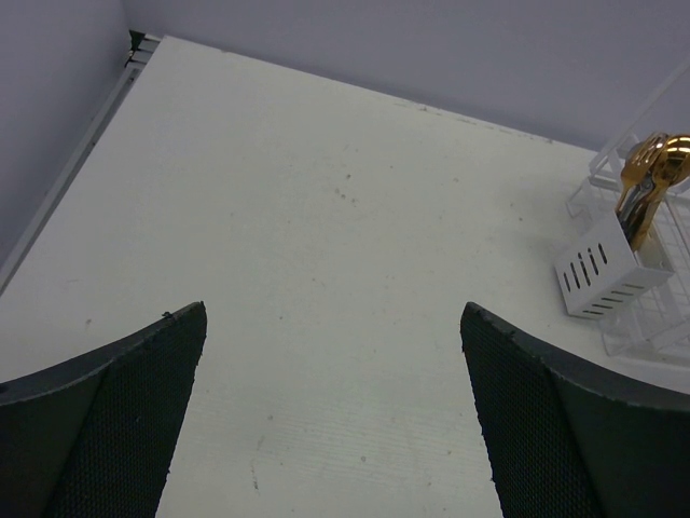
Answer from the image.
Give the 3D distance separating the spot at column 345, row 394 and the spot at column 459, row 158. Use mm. 409 mm
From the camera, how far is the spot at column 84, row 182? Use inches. 18.4 in
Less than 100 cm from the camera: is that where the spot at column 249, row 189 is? yep
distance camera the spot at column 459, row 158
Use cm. 64.4 cm
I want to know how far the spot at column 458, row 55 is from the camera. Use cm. 63.9 cm
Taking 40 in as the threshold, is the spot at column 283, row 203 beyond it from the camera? nope
